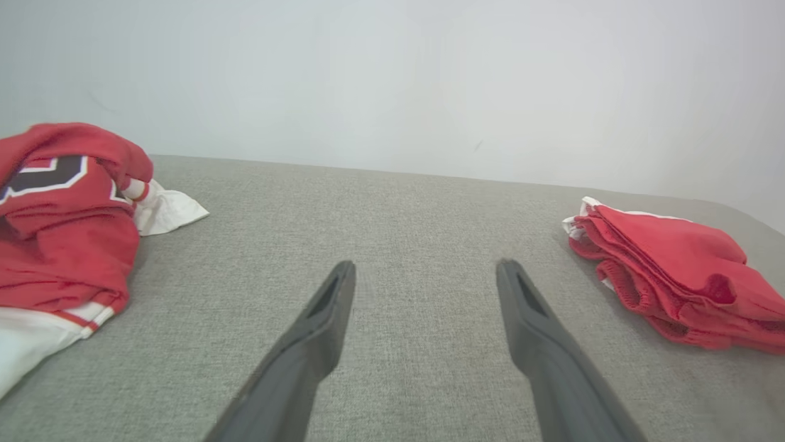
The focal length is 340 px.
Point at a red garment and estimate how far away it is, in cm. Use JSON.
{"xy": [684, 281], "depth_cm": 23.1}
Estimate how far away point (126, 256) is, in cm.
20.8
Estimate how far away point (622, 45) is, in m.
0.550
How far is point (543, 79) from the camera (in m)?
0.565
